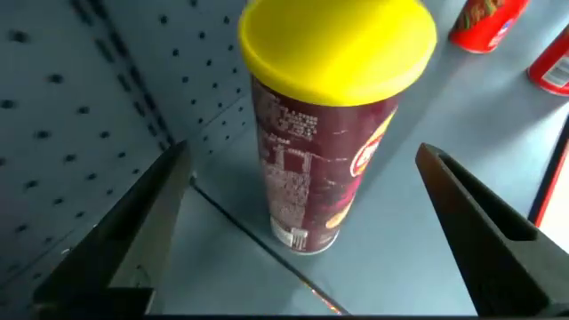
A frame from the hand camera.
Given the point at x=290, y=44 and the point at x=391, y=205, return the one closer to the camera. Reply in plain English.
The point at x=290, y=44 is closer.
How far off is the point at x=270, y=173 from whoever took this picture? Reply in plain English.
The depth is 16.6 cm.
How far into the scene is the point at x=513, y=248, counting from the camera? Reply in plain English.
7.7 cm from the camera.
